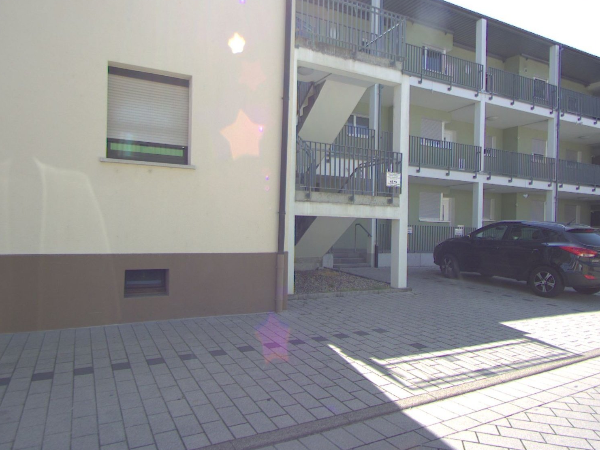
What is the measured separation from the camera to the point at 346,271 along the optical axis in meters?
10.8

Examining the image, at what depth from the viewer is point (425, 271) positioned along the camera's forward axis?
11735mm

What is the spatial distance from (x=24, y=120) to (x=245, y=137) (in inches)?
121

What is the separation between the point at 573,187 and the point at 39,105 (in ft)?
70.5

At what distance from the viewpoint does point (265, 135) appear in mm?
6633

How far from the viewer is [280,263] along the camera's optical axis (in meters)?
6.71

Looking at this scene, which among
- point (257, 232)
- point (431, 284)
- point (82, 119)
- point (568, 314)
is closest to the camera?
point (82, 119)

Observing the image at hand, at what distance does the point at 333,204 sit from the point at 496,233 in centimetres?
629

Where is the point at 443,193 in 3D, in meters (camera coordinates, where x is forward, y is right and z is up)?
(18.78, 6.56, 1.37)

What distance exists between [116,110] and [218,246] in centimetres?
244

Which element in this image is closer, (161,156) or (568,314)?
(161,156)

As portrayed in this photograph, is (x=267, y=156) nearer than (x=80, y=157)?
No

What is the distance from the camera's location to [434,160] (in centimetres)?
1470

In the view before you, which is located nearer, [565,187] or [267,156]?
[267,156]

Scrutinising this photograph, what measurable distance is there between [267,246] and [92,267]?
8.87 ft

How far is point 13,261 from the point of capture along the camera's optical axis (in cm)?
488

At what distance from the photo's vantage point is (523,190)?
56.6ft

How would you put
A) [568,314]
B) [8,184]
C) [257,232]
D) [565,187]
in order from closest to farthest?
[8,184] < [257,232] < [568,314] < [565,187]

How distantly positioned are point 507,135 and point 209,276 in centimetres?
1856

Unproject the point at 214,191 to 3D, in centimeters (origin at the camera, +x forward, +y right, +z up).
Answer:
(622, -135, 51)

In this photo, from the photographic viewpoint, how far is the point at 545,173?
60.2 ft

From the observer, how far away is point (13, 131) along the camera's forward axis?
490cm

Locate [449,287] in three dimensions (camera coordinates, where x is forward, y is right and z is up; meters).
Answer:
(9.31, 3.38, -1.36)
